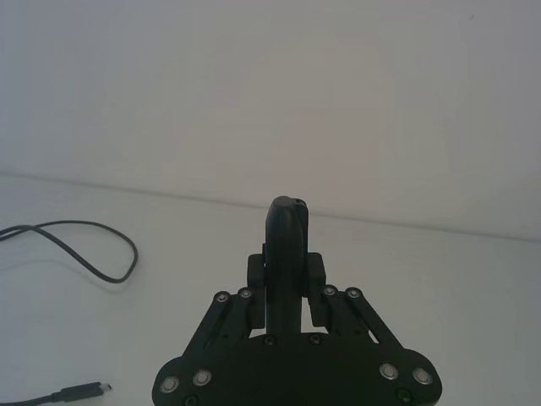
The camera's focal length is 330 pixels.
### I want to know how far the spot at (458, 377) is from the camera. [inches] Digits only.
10.5

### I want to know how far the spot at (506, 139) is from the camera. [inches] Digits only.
17.5

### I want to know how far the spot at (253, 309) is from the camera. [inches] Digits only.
5.8

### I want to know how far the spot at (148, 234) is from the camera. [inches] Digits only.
18.4

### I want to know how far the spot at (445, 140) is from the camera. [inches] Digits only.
18.3

